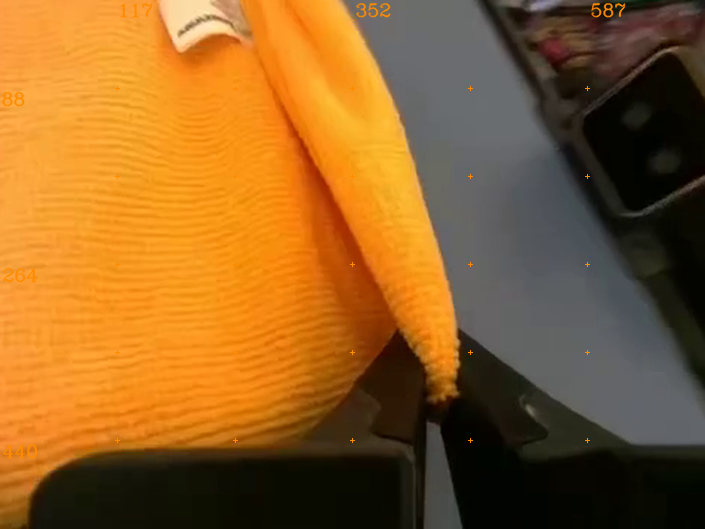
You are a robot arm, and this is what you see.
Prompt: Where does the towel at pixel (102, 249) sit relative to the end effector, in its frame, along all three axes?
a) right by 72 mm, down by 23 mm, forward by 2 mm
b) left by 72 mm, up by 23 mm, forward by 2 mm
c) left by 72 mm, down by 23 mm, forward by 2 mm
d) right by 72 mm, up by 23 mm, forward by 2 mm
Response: b)

